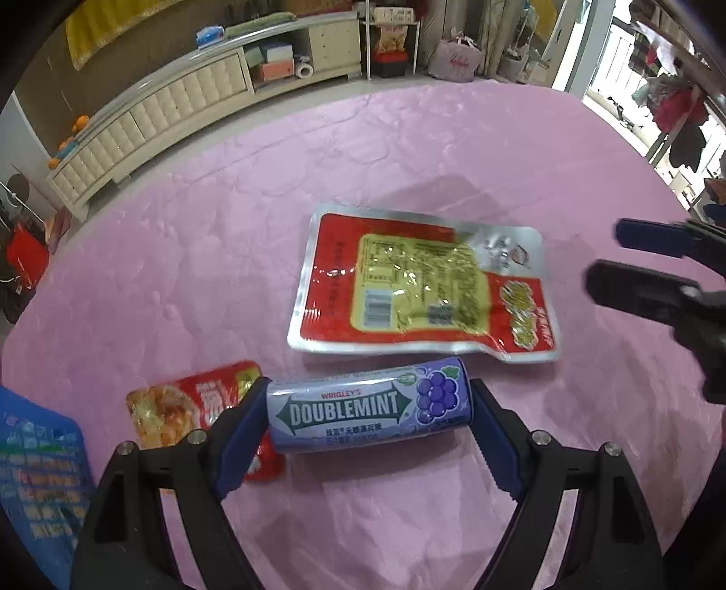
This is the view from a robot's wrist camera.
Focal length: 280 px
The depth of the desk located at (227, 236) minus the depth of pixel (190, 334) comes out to 2.3 centimetres.
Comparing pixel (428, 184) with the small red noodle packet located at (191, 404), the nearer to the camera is the small red noodle packet located at (191, 404).
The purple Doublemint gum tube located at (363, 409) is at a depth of 9.5 centimetres.
